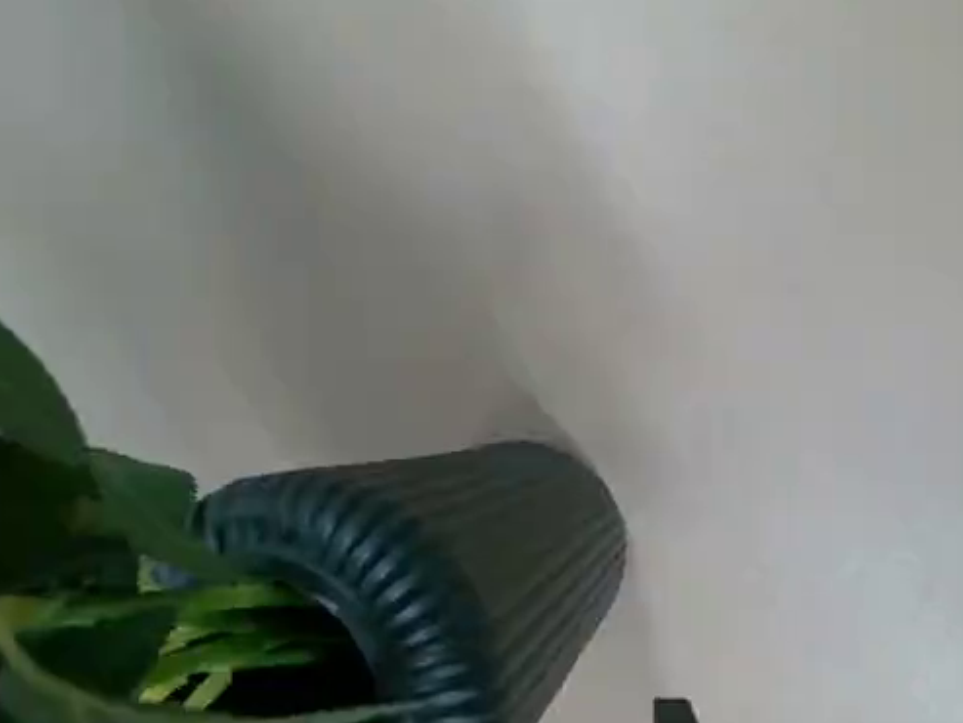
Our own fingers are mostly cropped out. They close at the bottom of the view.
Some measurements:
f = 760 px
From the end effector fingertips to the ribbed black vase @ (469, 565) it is 38 mm.
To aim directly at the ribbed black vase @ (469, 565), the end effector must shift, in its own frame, up.
